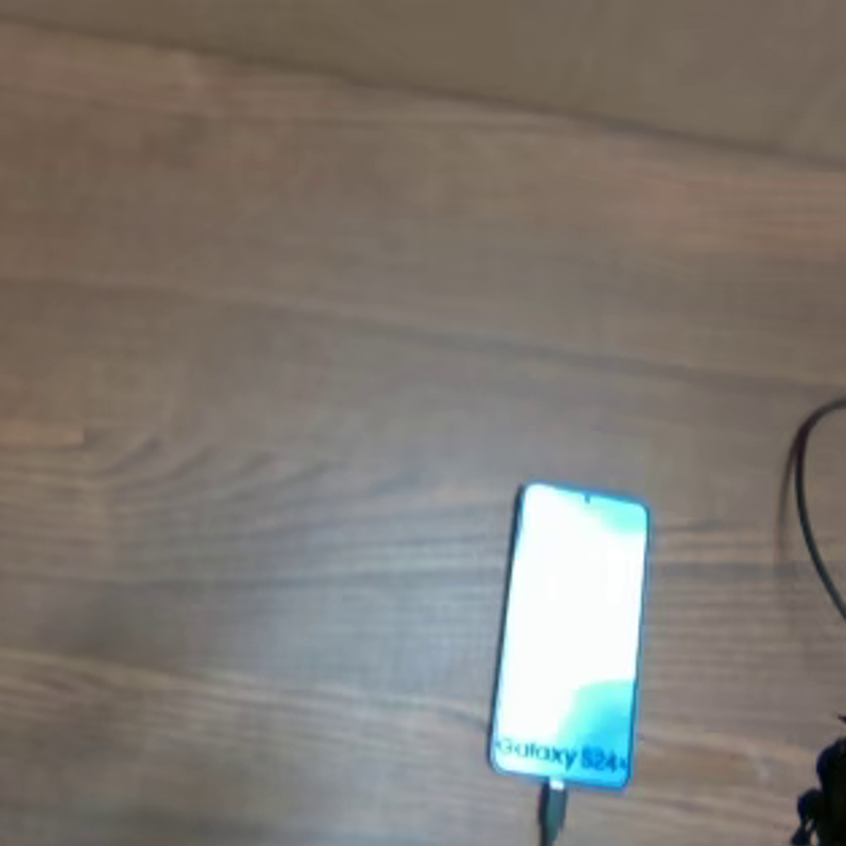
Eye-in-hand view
### Planning a pinch grasp: is the phone narrower than the 0.1 m finger gap?
Yes.

### In the real world, how long is the phone in m?
0.158

